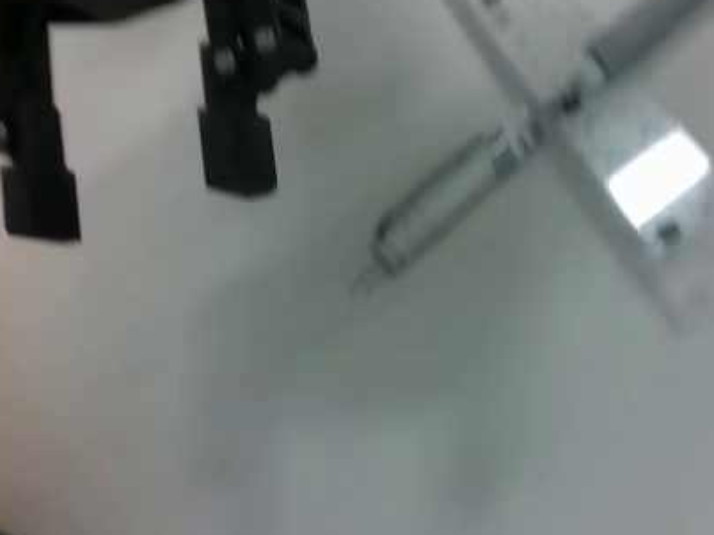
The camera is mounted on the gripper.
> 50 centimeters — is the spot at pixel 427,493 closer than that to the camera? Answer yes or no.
Yes.
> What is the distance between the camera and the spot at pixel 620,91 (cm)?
31.1 centimeters.
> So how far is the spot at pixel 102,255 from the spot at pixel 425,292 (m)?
0.113 meters.
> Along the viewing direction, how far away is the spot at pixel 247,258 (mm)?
341 millimeters.
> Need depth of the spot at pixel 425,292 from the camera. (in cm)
31.9 centimeters.
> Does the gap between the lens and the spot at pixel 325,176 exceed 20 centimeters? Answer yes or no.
Yes.
